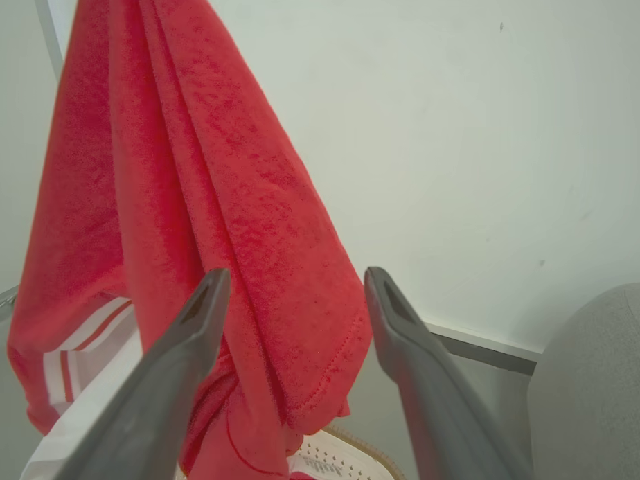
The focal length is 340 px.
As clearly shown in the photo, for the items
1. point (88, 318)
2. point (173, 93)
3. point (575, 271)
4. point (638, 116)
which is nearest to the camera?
point (173, 93)

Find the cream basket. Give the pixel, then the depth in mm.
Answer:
[350, 456], 414 mm

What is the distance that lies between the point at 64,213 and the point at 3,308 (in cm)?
82.0

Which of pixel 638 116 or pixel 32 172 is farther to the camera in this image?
pixel 32 172

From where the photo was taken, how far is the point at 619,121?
452 mm

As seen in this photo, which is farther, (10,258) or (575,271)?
(10,258)

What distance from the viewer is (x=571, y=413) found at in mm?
392

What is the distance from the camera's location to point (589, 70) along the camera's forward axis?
44.6 cm

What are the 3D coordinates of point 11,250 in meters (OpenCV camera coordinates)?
(-0.653, 0.019, 0.667)

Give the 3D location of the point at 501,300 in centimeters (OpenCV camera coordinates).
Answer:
(33.3, 11.1, 61.1)

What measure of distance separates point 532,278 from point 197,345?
63.3cm

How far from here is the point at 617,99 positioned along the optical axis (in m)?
0.444

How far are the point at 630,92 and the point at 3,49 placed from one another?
3.356ft

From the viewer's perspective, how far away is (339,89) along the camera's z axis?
0.594m

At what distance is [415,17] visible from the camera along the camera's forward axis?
50.9 centimetres

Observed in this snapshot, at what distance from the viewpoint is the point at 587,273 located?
1.752 ft

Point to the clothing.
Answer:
(198, 167)

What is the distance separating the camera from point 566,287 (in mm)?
554

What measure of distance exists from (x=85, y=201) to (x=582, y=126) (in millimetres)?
586
